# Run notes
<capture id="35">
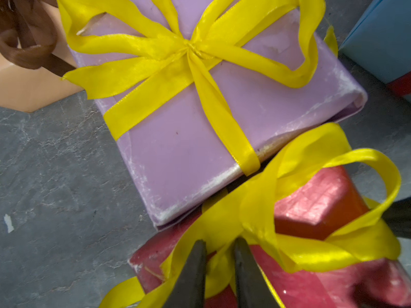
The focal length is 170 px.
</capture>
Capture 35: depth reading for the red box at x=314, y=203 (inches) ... 3.5
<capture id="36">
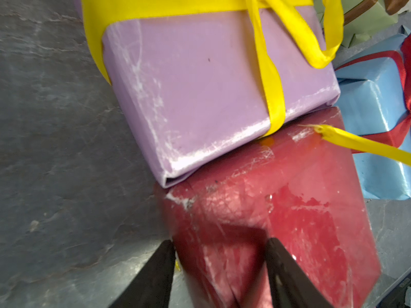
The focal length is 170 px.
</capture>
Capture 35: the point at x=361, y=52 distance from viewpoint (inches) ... 5.6
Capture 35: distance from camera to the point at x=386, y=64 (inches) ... 5.3
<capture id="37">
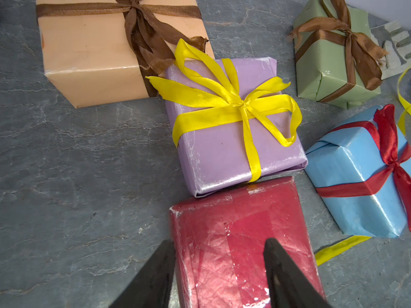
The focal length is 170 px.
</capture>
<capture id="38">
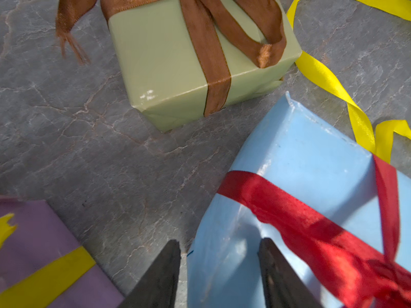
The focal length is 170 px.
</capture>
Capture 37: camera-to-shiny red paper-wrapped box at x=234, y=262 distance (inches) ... 6.0
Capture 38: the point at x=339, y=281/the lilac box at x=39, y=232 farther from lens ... lilac box at x=39, y=232
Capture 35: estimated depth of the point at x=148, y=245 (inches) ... 4.2
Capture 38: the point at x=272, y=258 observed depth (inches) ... 3.0
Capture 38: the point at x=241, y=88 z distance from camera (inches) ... 5.6
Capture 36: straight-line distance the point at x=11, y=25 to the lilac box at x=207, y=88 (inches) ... 5.1
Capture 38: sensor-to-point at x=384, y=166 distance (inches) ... 3.8
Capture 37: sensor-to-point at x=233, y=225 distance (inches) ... 6.2
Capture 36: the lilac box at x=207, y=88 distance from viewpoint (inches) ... 3.2
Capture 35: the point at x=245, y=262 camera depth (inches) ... 2.9
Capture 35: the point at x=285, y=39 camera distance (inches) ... 3.6
